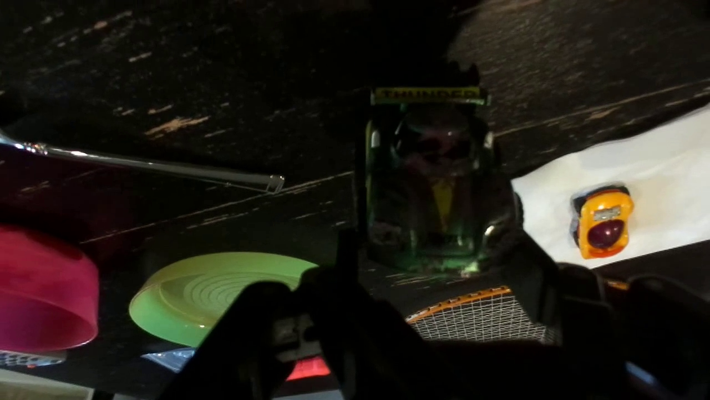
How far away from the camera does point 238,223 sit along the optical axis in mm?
261

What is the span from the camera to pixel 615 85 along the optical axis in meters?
0.19

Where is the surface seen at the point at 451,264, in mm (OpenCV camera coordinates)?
(29, 19, 128)

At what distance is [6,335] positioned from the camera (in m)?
0.29

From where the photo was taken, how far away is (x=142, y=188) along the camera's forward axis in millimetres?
228

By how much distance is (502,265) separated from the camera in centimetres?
14.0

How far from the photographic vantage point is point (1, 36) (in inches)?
5.97

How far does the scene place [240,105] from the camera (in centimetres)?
18.4

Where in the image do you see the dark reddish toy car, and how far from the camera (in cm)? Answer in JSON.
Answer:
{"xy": [430, 171], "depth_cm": 13.3}

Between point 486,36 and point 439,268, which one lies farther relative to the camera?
point 486,36

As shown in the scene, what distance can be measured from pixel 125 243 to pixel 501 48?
0.842 feet

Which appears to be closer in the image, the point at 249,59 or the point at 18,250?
the point at 249,59

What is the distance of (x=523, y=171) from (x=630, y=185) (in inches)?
2.79

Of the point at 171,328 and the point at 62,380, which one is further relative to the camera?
the point at 62,380

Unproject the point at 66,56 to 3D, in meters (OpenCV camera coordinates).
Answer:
(-0.114, -0.057, 0.160)

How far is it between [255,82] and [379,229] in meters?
0.09

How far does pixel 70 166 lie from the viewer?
21.0cm

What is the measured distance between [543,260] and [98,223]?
253mm
